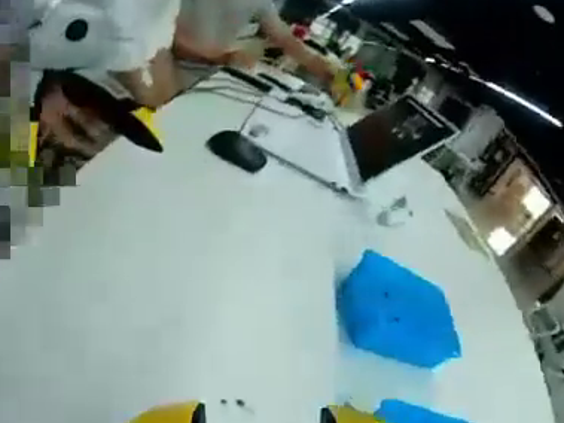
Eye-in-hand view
- depth at the spot at (313,24) (inches): 187.4
- estimated 3D distance, the spot at (348,313) to the spot at (243,364) (inches): 6.2
- sensor-to-spot at (433,297) distance (inches): 16.5
- the spot at (243,364) camera range (inches): 9.7
- the spot at (209,319) depth estimate (inches): 10.4
- distance camera to the spot at (52,134) (inches): 9.4
